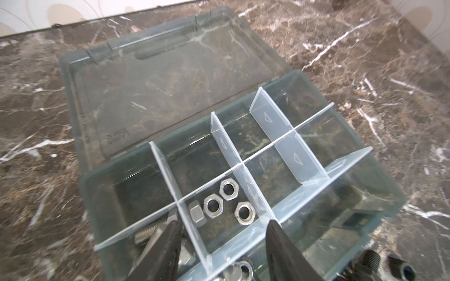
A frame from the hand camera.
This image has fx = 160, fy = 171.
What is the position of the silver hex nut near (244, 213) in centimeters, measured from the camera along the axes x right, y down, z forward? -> (2.7, 8.6, 19.7)
